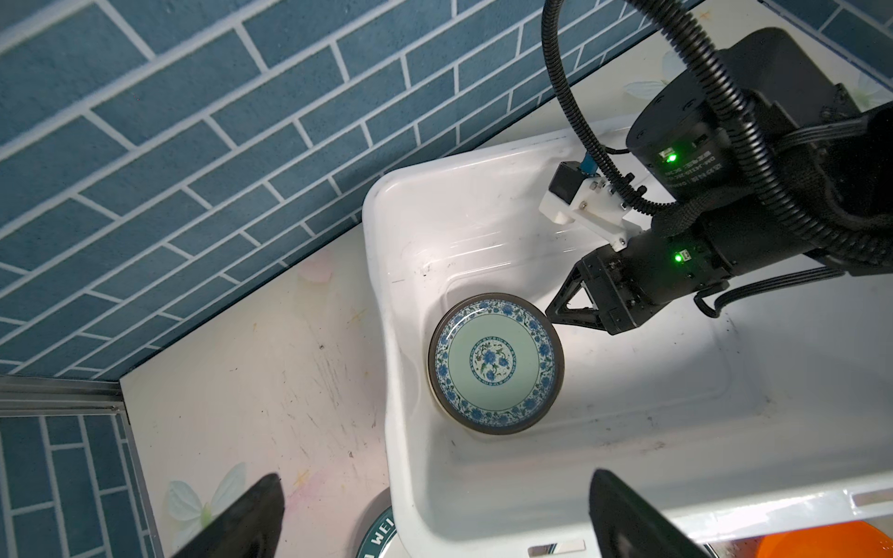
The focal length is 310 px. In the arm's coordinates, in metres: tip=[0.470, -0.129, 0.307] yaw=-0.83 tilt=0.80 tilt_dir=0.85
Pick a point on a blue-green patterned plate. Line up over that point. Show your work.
Blue-green patterned plate: pixel (496, 362)
Where the gripper would land: (457, 436)
Offset right in the image ≈ 0.049 m
Offset up in the image ≈ 0.077 m
Image right, in the arm's axes = (cos(yaw), sin(yaw)) = (cos(-0.83), sin(-0.83)) = (0.675, -0.738)
Image up, in the arm's axes = (-sin(yaw), cos(yaw)) = (0.738, 0.675)
Move = offset right × image right + offset up × image up = 0.049 × (0.675, -0.738) + 0.077 × (0.738, 0.675) = (0.090, 0.016) m
Goal = tip + move = (0.470, -0.129) + (0.090, 0.016) = (0.560, -0.113) m
Distance to move = √(0.090² + 0.016²) = 0.091 m
Lined up before the move (within 0.02 m)? 0.091 ≥ 0.02, so no
